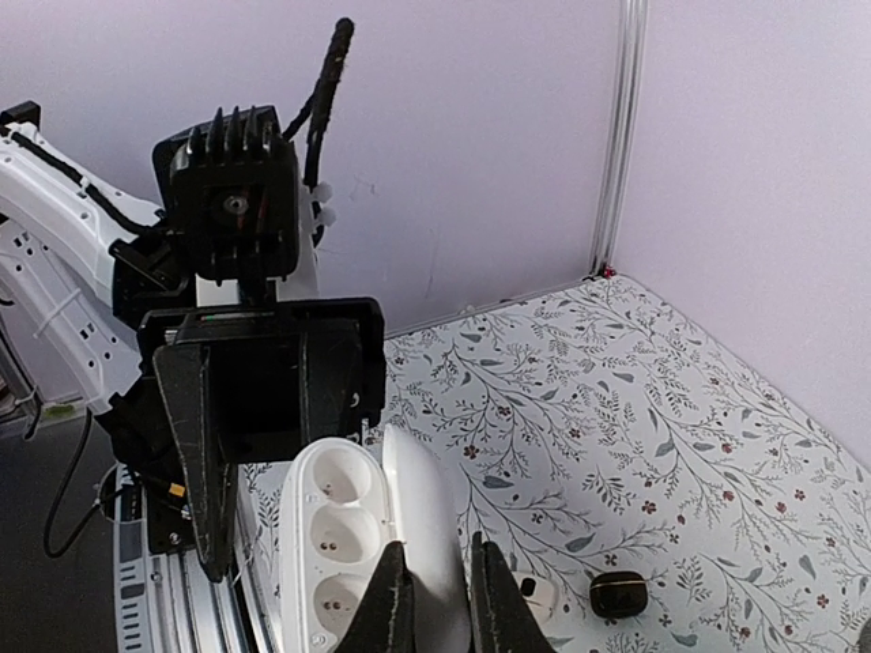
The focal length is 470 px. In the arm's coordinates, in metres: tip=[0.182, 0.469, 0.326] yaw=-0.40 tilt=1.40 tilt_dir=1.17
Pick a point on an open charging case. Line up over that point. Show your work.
Open charging case: pixel (340, 543)
Where the gripper would land: (443, 561)
Offset right in the picture ~ -0.023 m
Offset up in the picture ~ 0.003 m
Picture right, in the arm's axes = (cos(yaw), sin(yaw)) = (cos(-0.40), sin(-0.40)) = (0.921, -0.389)
Picture up, in the arm's axes = (-sin(yaw), cos(yaw)) = (0.389, 0.921)
Move = offset right * picture right + offset up * picture up = -0.023 * (0.921, -0.389) + 0.003 * (0.389, 0.921) = (-0.020, 0.012) m
Goal = tip + move = (0.182, 0.469) + (-0.020, 0.012) = (0.162, 0.481) m
Length of the move = sqrt((-0.020)**2 + 0.012**2) = 0.023 m
Lined up before moving (within 0.02 m)? 0.023 >= 0.02, so no
